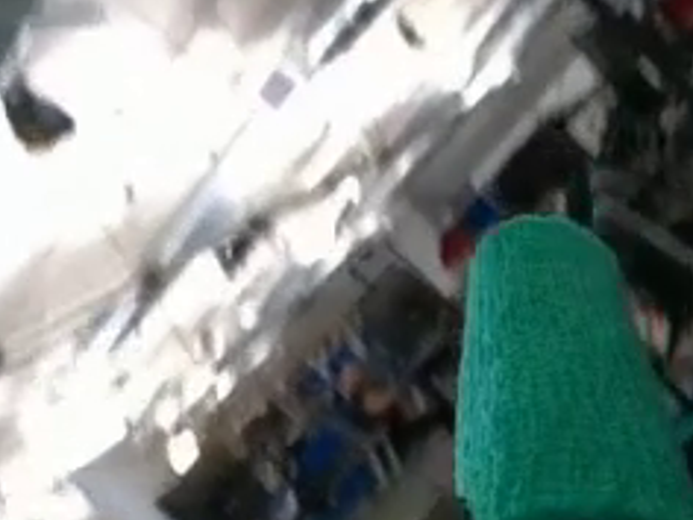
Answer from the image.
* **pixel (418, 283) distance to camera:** 545 cm
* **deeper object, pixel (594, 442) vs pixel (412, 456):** pixel (412, 456)
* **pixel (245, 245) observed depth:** 531 cm
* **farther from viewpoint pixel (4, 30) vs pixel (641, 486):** pixel (4, 30)
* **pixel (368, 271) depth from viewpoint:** 549 cm
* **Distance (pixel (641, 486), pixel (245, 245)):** 526 cm
